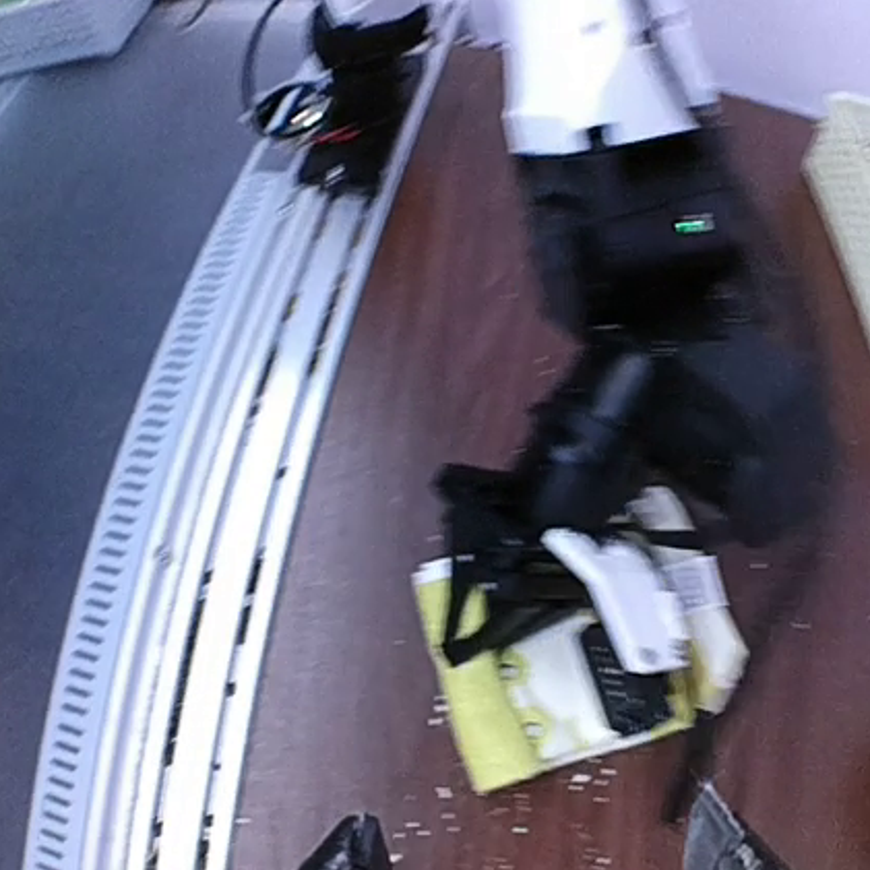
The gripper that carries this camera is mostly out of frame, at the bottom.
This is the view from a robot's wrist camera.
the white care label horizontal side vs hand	right
